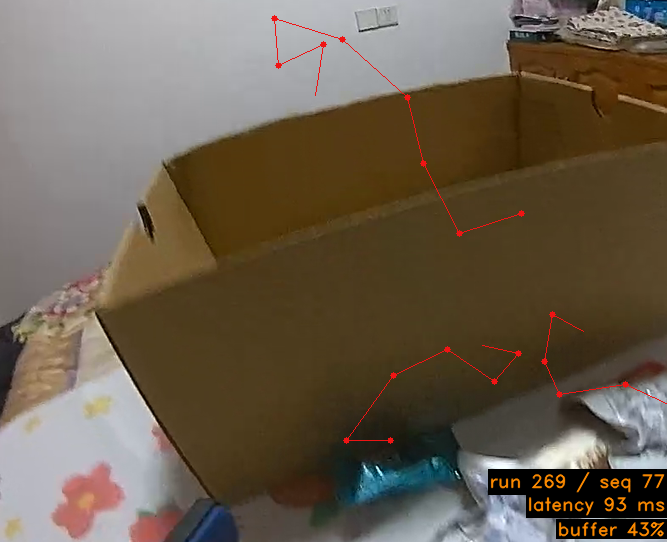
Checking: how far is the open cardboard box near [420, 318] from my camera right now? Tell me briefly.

Roughly 21.1 centimetres from the viewpoint.

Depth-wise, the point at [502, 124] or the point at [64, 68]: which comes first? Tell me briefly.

Looks like the point at [502, 124].

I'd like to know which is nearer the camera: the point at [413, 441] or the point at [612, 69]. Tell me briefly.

The point at [413, 441], by the look of it.

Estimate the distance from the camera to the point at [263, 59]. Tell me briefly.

Roughly 190.5 centimetres from the viewpoint.

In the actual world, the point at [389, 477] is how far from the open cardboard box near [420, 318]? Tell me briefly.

They're about 6.8 centimetres apart.

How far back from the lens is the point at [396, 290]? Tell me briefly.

The camera is 20.2 centimetres from the point at [396, 290].

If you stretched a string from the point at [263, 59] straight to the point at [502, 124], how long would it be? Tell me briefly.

Just about 169.3 centimetres.

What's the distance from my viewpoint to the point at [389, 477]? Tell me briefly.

The depth is 20.5 centimetres.

